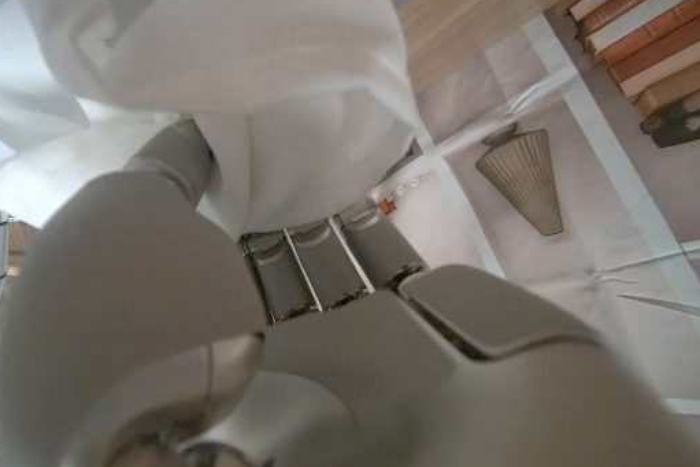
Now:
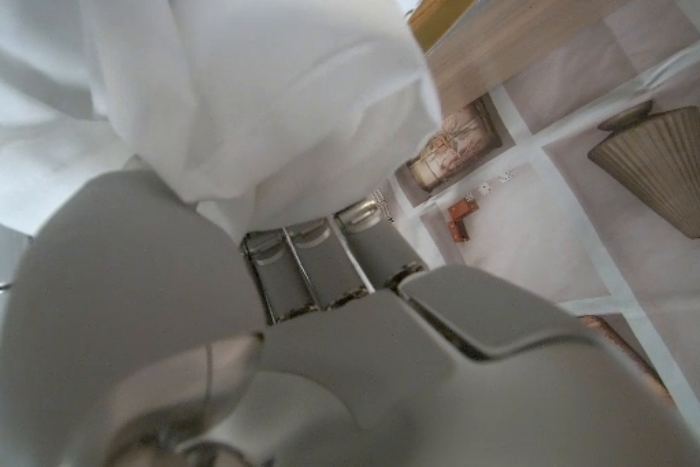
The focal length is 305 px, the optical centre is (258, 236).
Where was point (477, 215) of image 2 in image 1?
[395, 215]
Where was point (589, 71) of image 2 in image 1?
[474, 95]
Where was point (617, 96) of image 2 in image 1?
[493, 117]
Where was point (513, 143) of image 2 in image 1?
[421, 152]
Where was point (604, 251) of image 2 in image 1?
[488, 246]
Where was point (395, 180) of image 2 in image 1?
hidden
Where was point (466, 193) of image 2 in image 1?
[386, 195]
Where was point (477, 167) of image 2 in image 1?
[394, 172]
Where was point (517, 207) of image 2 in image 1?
[425, 208]
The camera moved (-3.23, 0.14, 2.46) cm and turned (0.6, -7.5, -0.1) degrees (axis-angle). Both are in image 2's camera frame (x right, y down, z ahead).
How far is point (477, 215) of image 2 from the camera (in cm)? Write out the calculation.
Same point in image 1: (395, 215)
Lens distortion: small
With the camera's turn undone = (395, 215) rotated by (-0.6, 7.5, 0.1) degrees = (446, 217)
Disparity in x = 446 − 477 = -31 px
Pixels from centre = 446 − 258 = 188 px
Depth = (focal length × move right − pixels from centre × move ahead) / disparity = (305 × (-3.23) − 188 × 2.46) / (-31) = (-985.15 − 462.48) / (-31) = -1447.63 / (-31) = 46.7 cm
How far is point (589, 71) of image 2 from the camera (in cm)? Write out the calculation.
Same point in image 1: (474, 95)
Lens distortion: small, but non-square pixels can throw off triangulation
Depth ≈ 33.9 cm
